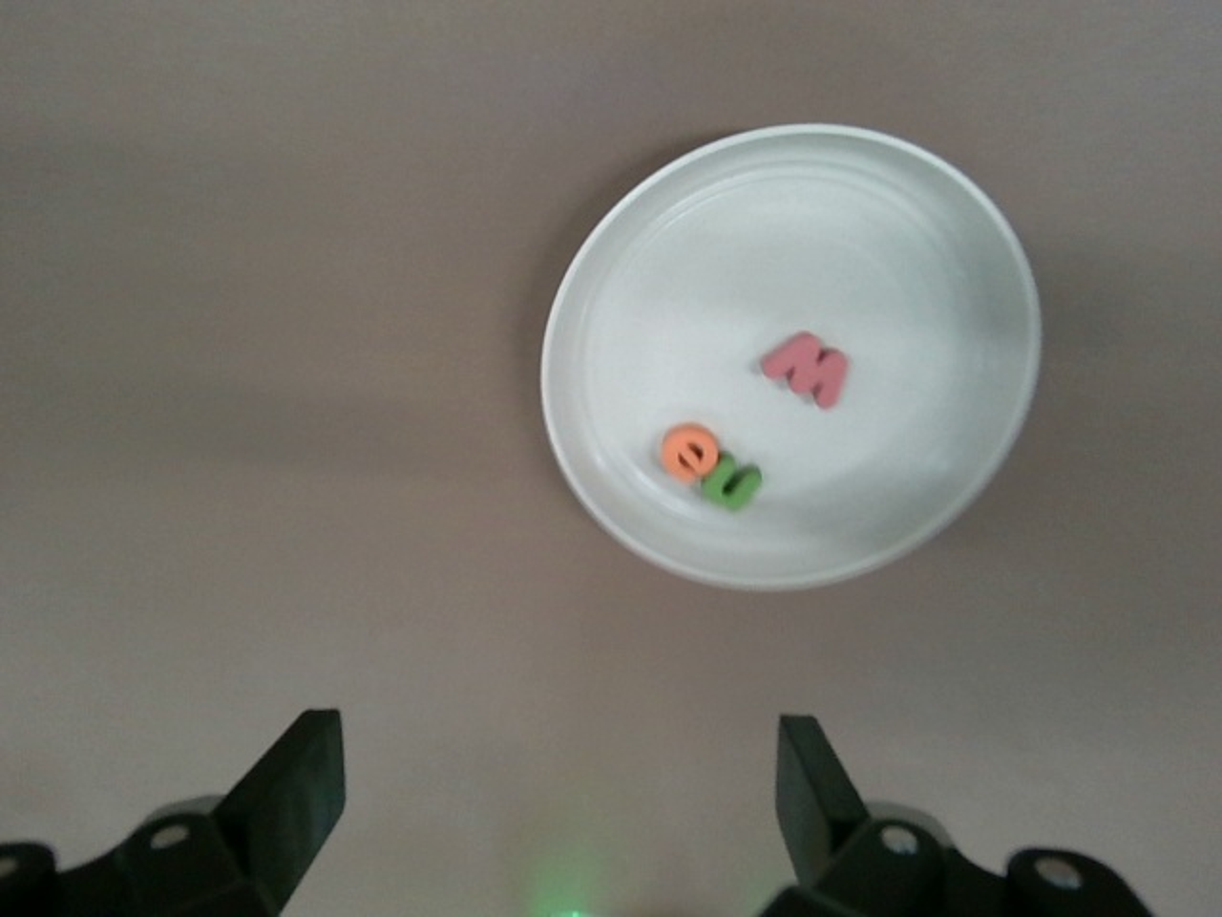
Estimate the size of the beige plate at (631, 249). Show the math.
True size ≈ 19.7 cm
Edge pixels: (543, 357), (1039, 357)
Size in the image = 1039 - 543 = 496 px
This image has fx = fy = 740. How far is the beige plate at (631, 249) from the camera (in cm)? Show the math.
Depth = focal length × true size / size in the image = 740 × 19.7 / 496 = 29.4 cm
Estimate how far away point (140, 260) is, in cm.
30.8
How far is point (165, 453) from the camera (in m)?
0.35
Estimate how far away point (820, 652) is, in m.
0.39
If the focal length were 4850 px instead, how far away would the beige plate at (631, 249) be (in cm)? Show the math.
Depth = focal length × true size / size in the image = 4850 × 19.7 / 496 = 192.6 cm
